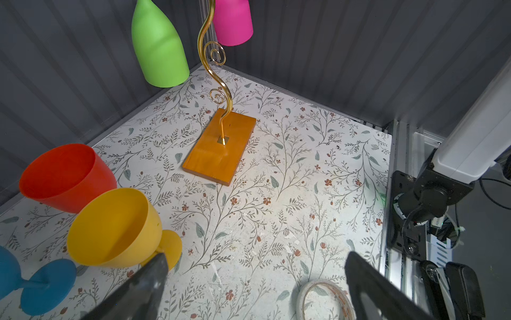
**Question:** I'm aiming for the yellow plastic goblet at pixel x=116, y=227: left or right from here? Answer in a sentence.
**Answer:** Compared with the jaws, the yellow plastic goblet at pixel x=116, y=227 is off to the left.

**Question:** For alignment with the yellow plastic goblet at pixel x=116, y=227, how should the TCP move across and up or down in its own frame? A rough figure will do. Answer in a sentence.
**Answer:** It's 8 inches to the left and 4 inches down in the gripper's frame.

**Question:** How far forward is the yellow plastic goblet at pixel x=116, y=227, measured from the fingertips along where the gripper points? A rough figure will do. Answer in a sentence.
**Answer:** The axial distance from the jaws to the yellow plastic goblet at pixel x=116, y=227 is 5 inches.

